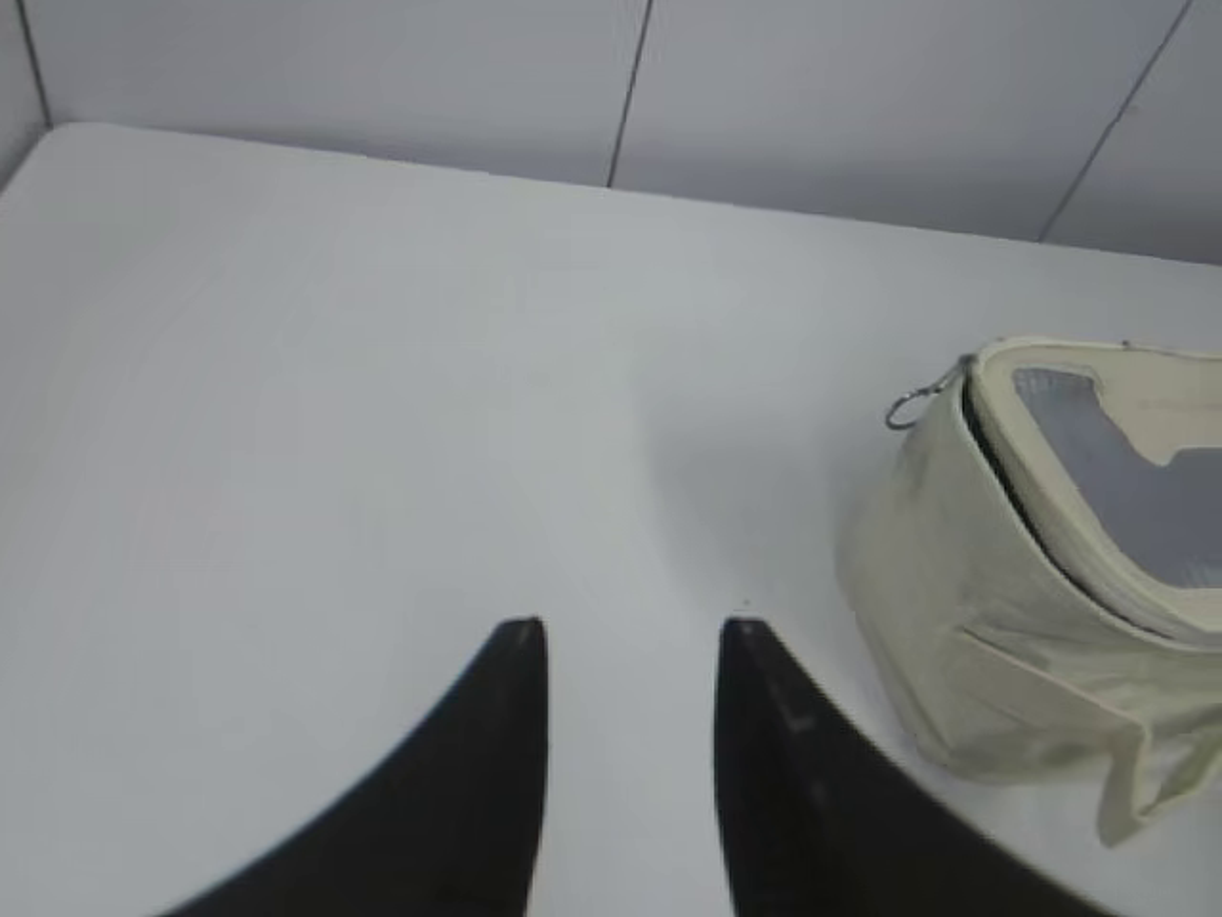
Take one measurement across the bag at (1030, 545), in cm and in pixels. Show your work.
Physical size: about 17.9 cm
Edges: (1030, 339), (1030, 778)
Apparent size = 778 - 339 = 439 px
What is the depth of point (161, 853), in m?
0.328
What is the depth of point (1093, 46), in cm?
62.1
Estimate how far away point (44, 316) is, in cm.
47.2
